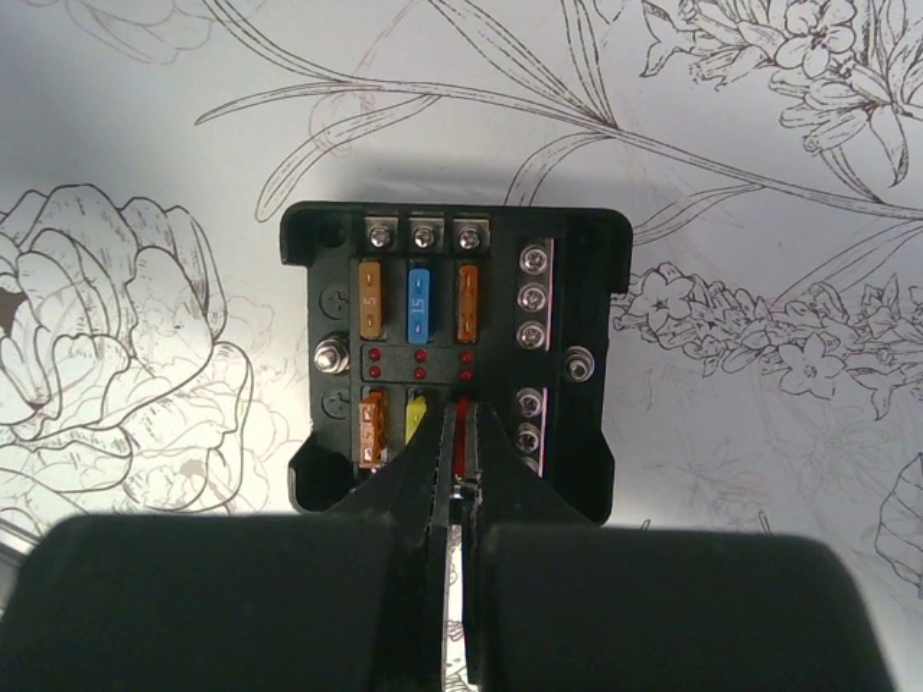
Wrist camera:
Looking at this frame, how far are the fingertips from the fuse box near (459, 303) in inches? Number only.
1.2
